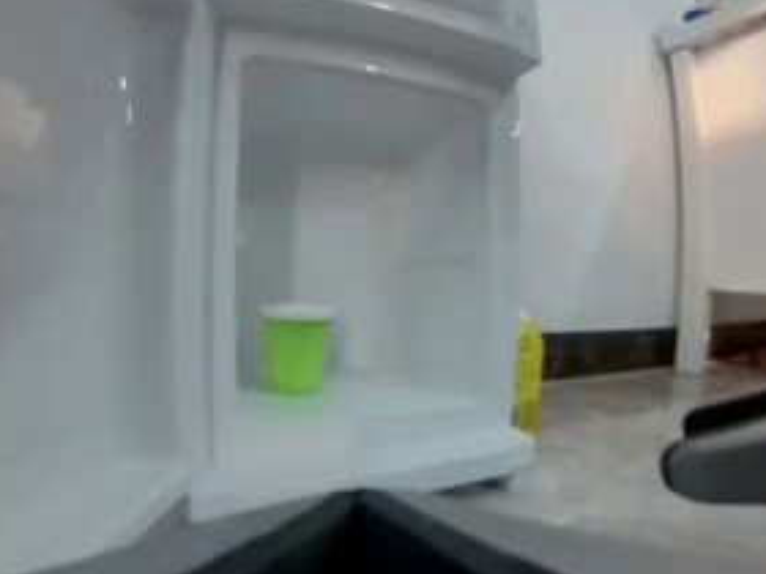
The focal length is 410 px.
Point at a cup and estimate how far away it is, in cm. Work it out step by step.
Location: (296, 351)
Endpoints: (263, 351), (332, 351)
Size in pixels = 332 - 263 = 69 px
Actual size ≈ 6.3 cm
Distance = focal length × actual size / size in pixels = 410 × 6.3 / 69 = 37.4 cm
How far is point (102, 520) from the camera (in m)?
0.175
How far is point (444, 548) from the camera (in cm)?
7.2
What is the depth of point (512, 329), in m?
0.363
